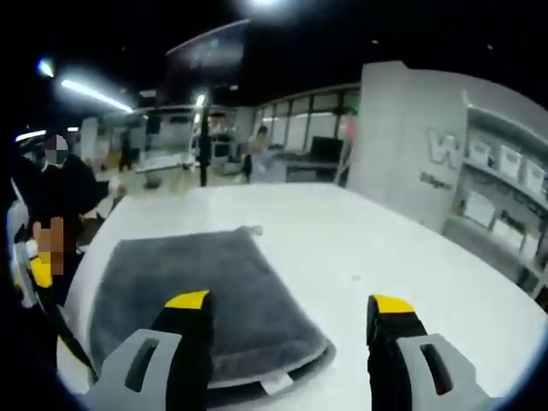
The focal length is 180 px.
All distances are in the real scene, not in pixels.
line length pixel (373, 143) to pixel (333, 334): 8.8 feet
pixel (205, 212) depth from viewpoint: 1.8 feet
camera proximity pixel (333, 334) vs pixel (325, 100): Pixel (333, 334)
